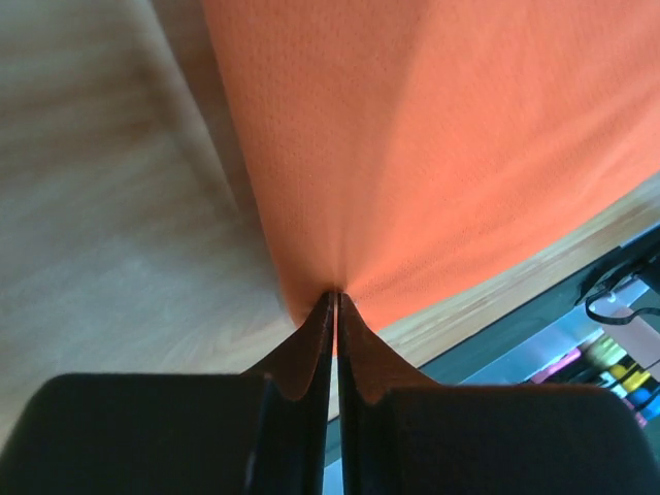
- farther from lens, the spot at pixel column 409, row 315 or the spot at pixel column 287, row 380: the spot at pixel column 409, row 315
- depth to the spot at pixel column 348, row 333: 0.105 m
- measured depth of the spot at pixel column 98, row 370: 0.116 m
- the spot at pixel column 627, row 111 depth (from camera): 0.156 m
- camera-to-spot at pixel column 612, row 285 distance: 0.397 m
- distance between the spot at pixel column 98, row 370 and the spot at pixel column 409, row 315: 0.146 m
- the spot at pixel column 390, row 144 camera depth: 0.106 m
